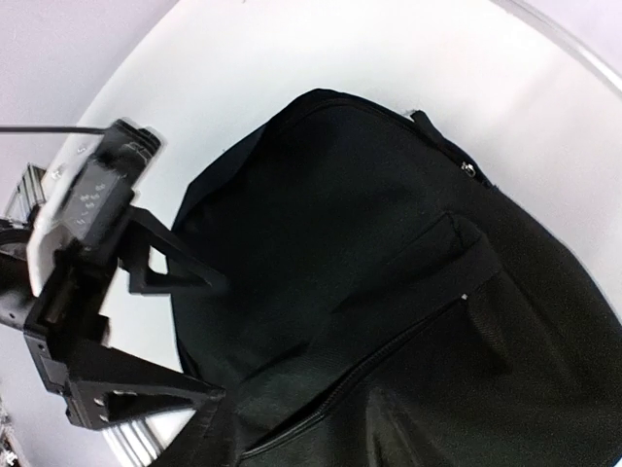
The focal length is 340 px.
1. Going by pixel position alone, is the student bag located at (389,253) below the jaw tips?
no
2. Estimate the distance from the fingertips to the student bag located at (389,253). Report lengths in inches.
4.2 in
